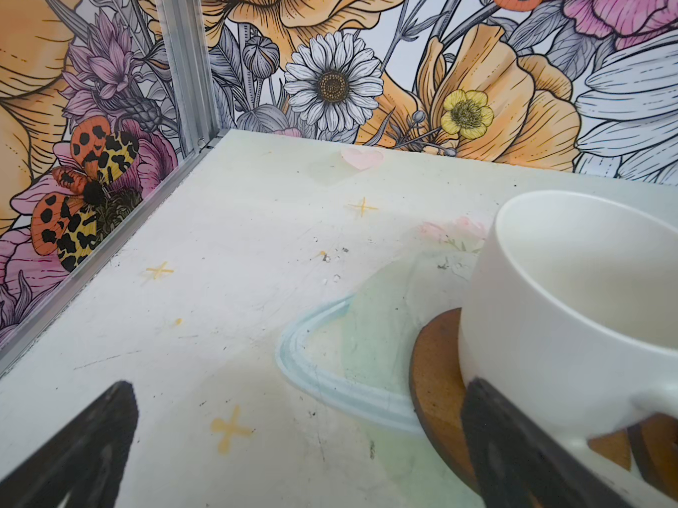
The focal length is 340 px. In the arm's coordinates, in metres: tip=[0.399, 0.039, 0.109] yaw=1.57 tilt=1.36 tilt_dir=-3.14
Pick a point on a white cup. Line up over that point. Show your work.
White cup: at (666, 311)
Where the gripper would land: (304, 504)
Offset right in the picture ≈ 0.148 m
Offset up in the picture ≈ 0.039 m
Picture right, in the arm's axes = (cos(yaw), sin(yaw)) = (cos(1.57), sin(1.57)) = (0.001, 1.000)
Picture up, in the arm's axes = (-sin(yaw), cos(yaw)) = (-1.000, 0.001)
Move = offset right × picture right + offset up × picture up = 0.148 × (0.001, 1.000) + 0.039 × (-1.000, 0.001) = (-0.039, 0.148) m
New position = tip + move = (0.399, 0.039) + (-0.039, 0.148) = (0.360, 0.187) m
Length of the move = √((-0.039)² + 0.148²) = 0.153 m
Lined up before moving (within 0.02 m)? 0.153 ≥ 0.02, so no
